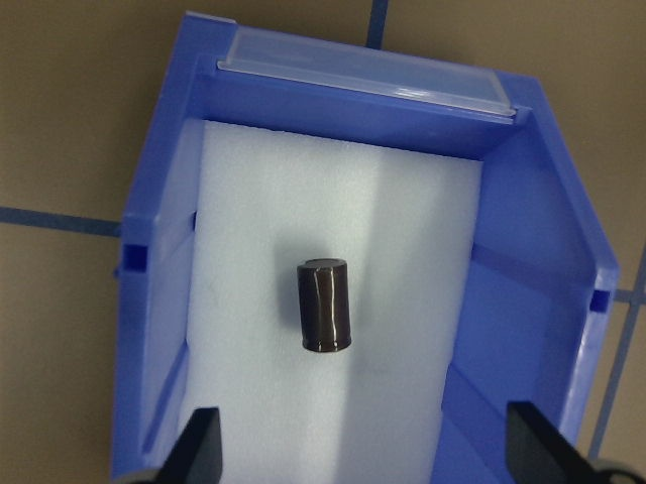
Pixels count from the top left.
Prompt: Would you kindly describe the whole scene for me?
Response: A blue plastic bin sits on a brownish surface crossed by dark blue lines. It is lined with a white foam-like sheet, and a small, shiny dark brown cylinder lies on the sheet. Two black gripper fingers show at the bottom of the view.

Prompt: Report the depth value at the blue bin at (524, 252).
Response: 259mm

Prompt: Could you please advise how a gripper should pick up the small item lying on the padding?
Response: Close the fingers gently on its two long sides and lift it straight up.

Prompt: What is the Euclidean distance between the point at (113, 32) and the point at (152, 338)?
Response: 194mm

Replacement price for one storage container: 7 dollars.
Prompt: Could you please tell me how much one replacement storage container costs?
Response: 7 dollars

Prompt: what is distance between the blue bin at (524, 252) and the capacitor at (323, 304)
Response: 117mm

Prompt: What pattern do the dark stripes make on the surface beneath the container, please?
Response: A grid of lines

